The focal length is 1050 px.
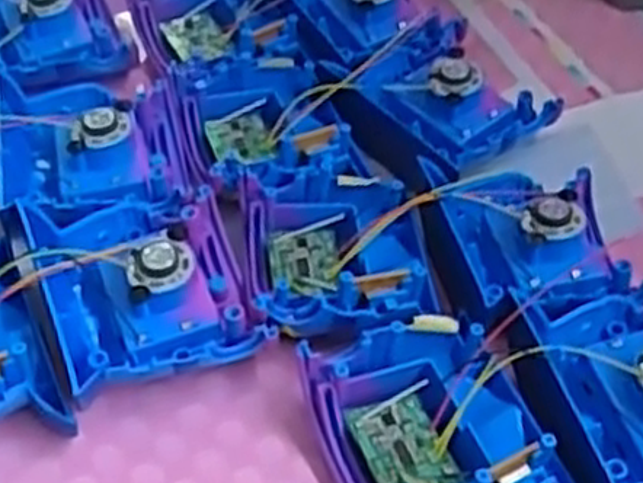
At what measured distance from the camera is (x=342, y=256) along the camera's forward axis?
44.5 centimetres

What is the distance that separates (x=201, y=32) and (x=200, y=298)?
20.6cm

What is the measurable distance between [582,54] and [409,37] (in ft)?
0.411

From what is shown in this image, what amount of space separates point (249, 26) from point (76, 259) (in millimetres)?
192

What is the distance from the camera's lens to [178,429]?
15.65 inches

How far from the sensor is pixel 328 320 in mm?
409

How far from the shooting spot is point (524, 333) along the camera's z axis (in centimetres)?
40.6

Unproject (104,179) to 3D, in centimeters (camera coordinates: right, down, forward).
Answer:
(-9.4, -2.7, 44.9)

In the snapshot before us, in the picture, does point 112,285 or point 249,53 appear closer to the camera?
point 112,285

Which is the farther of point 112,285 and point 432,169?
point 432,169

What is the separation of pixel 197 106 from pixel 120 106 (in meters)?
0.052

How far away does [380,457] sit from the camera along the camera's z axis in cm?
37.7

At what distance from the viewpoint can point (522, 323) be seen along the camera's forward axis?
405 millimetres

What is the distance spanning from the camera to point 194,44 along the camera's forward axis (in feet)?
1.831

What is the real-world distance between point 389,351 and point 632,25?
13.85 inches

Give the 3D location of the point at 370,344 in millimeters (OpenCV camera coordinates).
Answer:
(18, 38, 394)

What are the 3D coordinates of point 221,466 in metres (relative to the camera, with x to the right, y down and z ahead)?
(-0.037, 0.084, 0.389)

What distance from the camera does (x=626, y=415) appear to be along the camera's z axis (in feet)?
1.280

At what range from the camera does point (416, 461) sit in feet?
1.246

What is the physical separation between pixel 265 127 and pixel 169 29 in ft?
0.282
